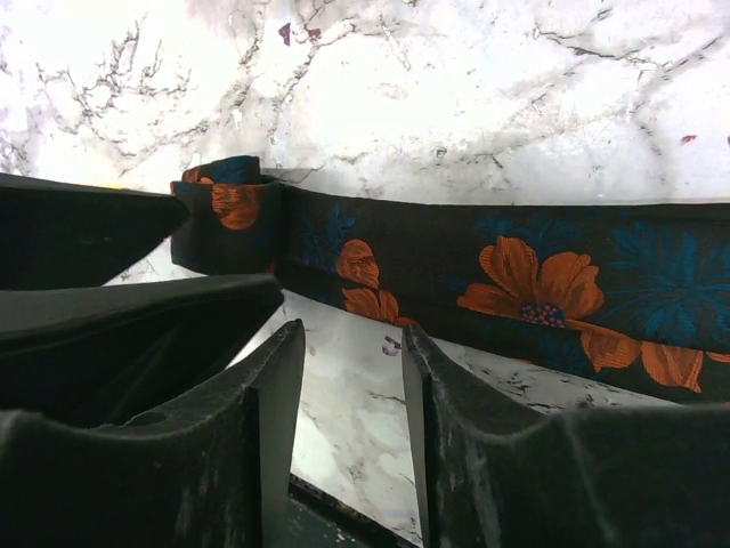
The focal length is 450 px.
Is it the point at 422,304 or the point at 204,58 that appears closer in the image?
the point at 422,304

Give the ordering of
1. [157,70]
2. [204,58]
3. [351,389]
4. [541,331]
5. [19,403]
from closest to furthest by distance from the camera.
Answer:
[19,403]
[541,331]
[351,389]
[204,58]
[157,70]

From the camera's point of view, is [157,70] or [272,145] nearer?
[272,145]

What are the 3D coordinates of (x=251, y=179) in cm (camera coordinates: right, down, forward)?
(-4.6, -3.8, 17.5)

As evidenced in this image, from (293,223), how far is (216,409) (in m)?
0.118

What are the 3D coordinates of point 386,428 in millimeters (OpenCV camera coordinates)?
(7, 64, 189)

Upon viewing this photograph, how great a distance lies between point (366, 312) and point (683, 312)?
4.18 inches

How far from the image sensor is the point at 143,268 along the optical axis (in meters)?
0.287

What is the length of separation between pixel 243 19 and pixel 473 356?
180 millimetres

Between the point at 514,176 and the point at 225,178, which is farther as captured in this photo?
the point at 225,178

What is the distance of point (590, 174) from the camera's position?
0.429ft

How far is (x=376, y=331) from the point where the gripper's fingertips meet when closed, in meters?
0.036

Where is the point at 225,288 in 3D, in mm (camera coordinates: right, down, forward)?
(-39, 3, 120)

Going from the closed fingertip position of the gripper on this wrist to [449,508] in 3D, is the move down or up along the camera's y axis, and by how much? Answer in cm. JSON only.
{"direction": "down", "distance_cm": 1.9}

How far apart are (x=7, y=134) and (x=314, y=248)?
0.379 meters

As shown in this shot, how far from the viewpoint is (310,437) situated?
0.217 metres

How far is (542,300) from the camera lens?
13.1 cm

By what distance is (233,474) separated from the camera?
0.081 meters

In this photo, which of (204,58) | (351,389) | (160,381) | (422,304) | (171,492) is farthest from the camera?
(204,58)

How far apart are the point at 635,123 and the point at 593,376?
2.87 inches

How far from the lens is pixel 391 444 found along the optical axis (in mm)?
188

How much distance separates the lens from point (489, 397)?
0.085 metres

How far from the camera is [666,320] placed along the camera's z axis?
114 mm

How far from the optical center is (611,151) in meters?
0.127

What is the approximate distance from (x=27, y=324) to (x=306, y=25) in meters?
0.156

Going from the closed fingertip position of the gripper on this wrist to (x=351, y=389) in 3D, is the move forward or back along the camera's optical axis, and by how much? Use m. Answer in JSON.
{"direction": "forward", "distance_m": 0.048}

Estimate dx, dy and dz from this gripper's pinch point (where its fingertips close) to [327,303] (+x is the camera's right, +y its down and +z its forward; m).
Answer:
(-0.012, -0.008, 0.044)
